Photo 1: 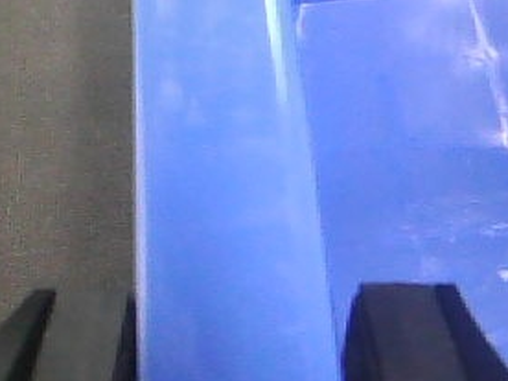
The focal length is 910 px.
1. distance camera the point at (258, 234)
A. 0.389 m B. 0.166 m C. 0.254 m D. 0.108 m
D.
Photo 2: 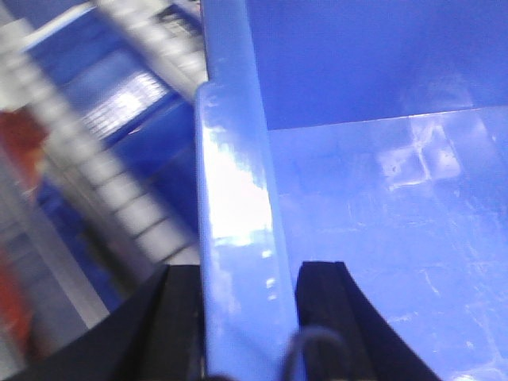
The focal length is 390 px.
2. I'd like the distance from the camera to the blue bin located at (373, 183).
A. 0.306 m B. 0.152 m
A.
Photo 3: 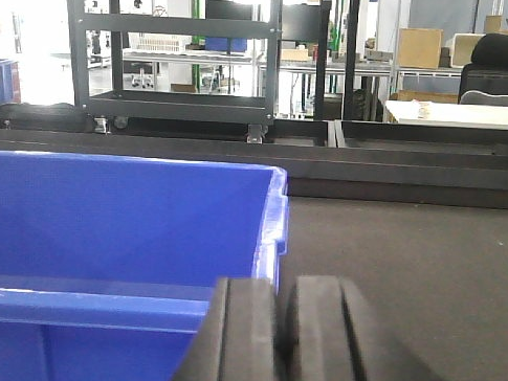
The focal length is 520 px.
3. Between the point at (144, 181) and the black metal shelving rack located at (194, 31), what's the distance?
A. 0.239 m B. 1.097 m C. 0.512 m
B.
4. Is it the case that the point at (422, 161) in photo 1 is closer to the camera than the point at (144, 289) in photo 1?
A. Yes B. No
B.
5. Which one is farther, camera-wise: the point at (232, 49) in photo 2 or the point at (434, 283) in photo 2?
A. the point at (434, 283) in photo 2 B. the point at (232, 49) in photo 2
A.
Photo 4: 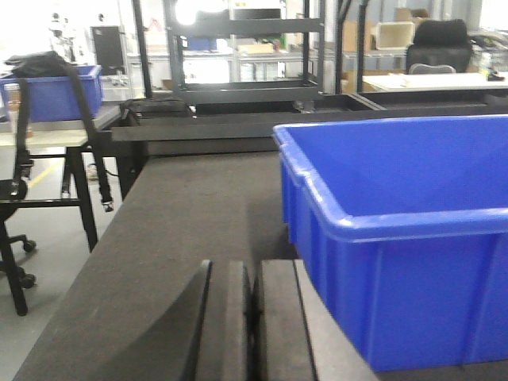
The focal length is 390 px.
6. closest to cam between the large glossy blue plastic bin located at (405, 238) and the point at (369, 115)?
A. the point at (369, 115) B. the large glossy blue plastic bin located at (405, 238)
B.
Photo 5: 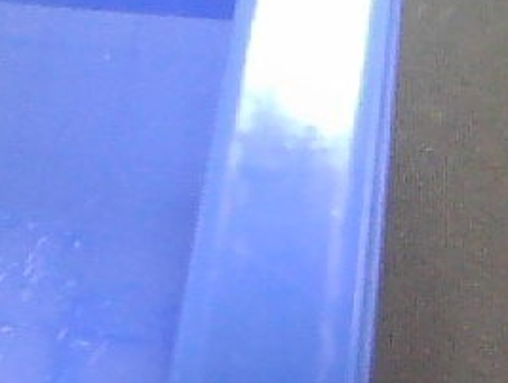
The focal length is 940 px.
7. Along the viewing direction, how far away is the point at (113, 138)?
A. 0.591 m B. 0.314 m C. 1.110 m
B.
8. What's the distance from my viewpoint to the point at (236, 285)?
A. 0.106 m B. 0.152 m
A.
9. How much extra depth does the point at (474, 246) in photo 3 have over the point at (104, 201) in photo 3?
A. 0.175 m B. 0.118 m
A.
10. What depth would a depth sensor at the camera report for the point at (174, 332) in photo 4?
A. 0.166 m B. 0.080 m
B.
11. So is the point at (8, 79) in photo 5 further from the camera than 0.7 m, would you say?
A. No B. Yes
A.
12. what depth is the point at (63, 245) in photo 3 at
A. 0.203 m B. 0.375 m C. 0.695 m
C.
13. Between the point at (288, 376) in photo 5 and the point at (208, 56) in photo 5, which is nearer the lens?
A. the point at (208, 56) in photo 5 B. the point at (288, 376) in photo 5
B.
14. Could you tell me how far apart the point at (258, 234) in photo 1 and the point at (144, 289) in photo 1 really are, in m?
0.015 m
